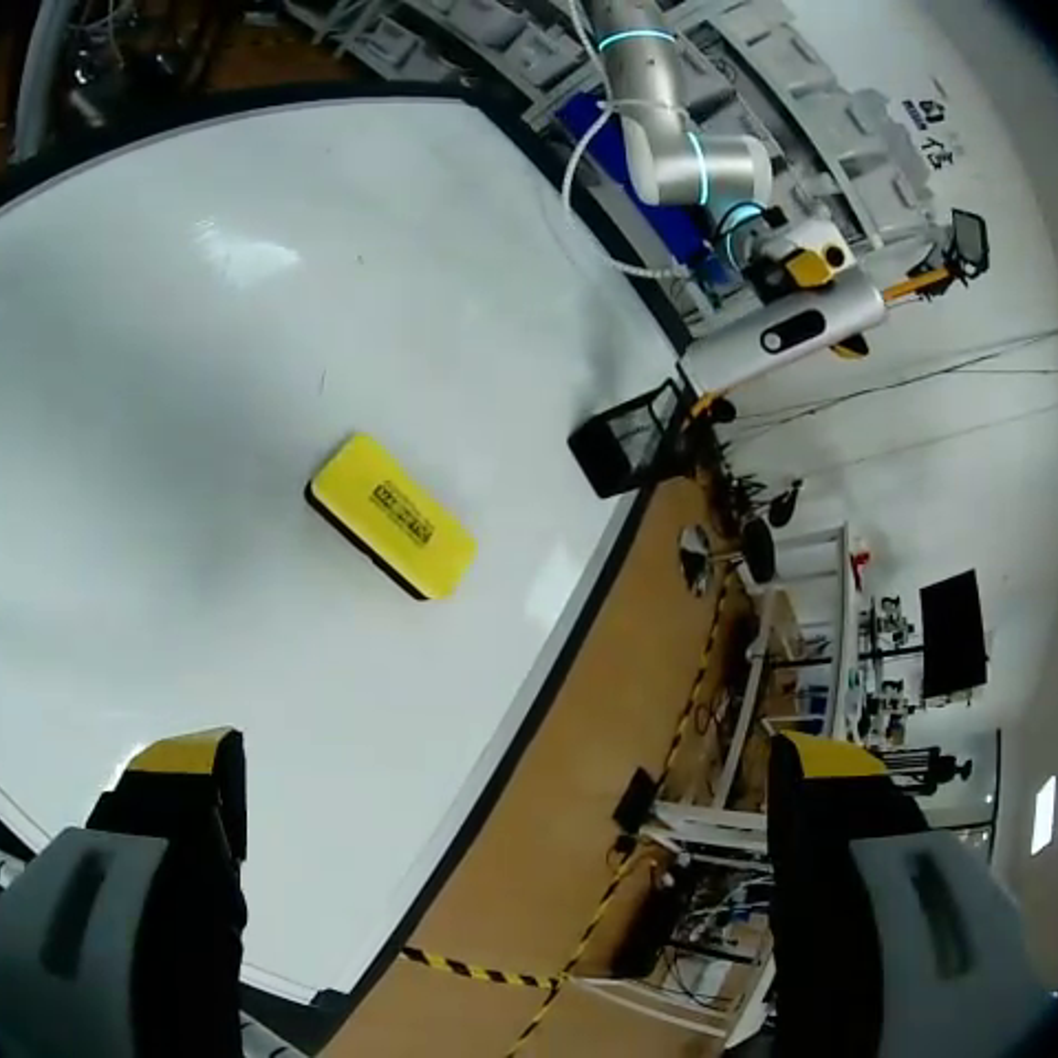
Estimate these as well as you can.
the eraser or the black holder nearer to camera
Reply in plain English.
Answer:
The nearer one is the eraser.
What is the length of the eraser at its widest or tallest, whichever is longer in centimeters? Roughly is fine. Reply in plain English.
Answer:
close to 11 centimeters
